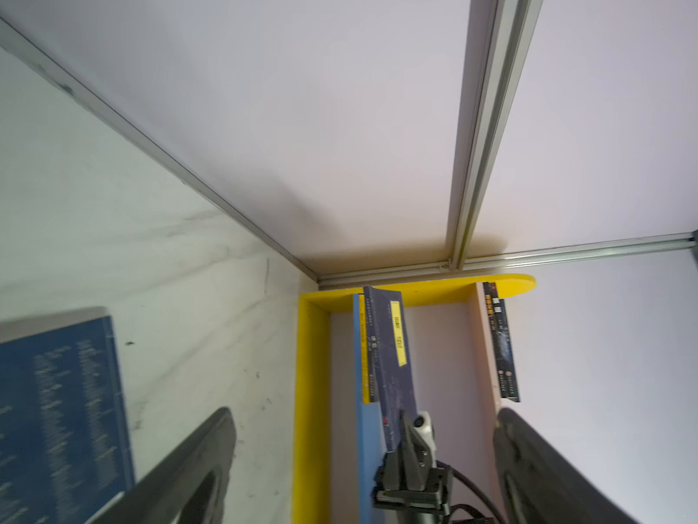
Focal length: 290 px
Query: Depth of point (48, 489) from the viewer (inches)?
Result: 9.0 inches
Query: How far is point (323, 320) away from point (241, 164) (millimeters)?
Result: 496 millimeters
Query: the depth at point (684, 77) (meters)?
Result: 0.282 meters
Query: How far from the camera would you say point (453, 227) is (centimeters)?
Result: 60.5 centimeters
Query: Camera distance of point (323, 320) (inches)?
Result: 32.4 inches
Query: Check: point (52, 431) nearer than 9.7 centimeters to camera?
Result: no
